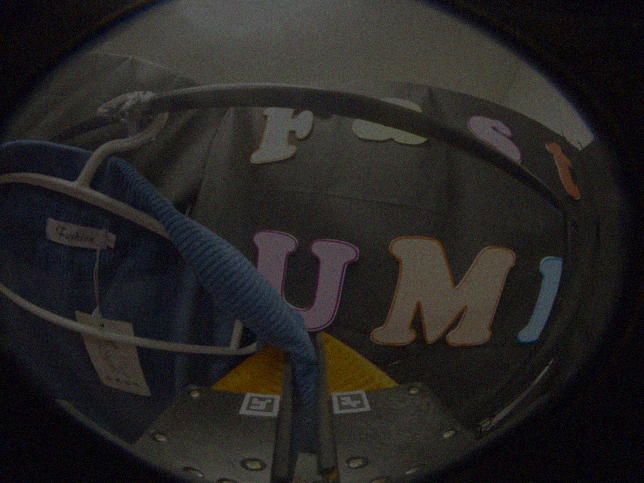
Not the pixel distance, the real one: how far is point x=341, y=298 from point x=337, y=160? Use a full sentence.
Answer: The distance from point x=341, y=298 to point x=337, y=160 is 428 millimetres.
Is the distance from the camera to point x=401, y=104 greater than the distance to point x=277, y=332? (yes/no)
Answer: yes
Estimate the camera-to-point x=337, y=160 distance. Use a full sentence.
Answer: Relative to the camera, point x=337, y=160 sits at a depth of 572 millimetres.
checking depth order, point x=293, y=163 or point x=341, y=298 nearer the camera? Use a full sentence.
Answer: In the depth comparison of point x=293, y=163 and point x=341, y=298, the closer one is point x=341, y=298.
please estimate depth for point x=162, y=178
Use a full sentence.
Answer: Looking through the camera, point x=162, y=178 is about 560 millimetres away.
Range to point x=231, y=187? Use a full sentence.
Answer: Measured from the camera, point x=231, y=187 is 660 millimetres away.
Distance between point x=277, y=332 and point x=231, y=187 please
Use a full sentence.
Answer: The actual distance between point x=277, y=332 and point x=231, y=187 is close to 682 millimetres.
